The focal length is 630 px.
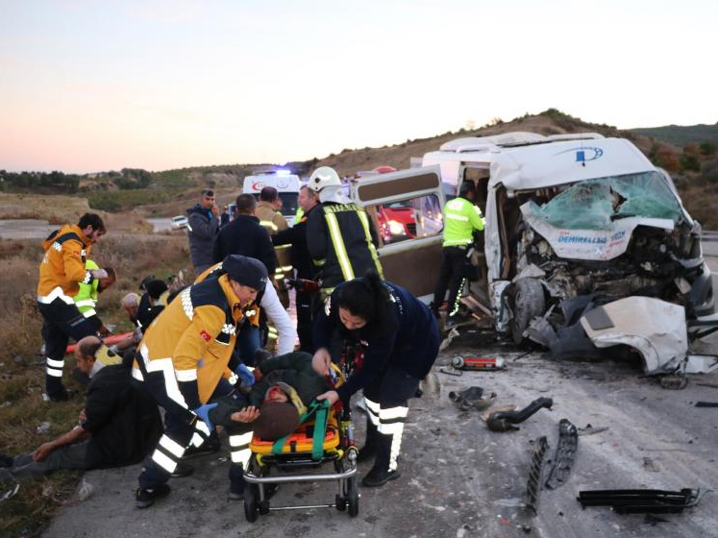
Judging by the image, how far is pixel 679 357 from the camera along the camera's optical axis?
5.92 metres

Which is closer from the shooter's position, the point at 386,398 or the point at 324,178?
the point at 386,398

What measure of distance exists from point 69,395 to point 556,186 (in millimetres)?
5737

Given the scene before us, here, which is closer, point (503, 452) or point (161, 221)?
point (503, 452)

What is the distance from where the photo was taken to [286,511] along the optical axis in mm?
4037

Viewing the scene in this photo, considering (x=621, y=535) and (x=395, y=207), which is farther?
(x=395, y=207)

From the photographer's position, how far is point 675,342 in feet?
19.3

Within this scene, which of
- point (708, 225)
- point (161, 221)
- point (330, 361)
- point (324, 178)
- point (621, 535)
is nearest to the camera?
point (621, 535)

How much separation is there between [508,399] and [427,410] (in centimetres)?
79

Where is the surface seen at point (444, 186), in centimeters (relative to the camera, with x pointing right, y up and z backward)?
(134, 129, -978)

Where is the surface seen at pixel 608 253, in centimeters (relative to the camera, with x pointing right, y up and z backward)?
(266, 17, -661)

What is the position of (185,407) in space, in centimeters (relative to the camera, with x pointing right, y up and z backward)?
(-105, -85, -385)

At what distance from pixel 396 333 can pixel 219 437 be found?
213 centimetres

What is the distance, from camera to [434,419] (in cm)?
536

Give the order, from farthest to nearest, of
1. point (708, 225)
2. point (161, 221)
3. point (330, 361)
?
1. point (161, 221)
2. point (708, 225)
3. point (330, 361)

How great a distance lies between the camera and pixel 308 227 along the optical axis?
5.67 meters

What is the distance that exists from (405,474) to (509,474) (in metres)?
0.73

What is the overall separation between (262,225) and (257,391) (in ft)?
9.01

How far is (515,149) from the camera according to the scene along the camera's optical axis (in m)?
7.80

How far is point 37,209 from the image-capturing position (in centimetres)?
3819

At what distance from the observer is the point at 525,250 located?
744cm

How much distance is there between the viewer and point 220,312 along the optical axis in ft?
12.3

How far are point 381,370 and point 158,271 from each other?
13.2 meters
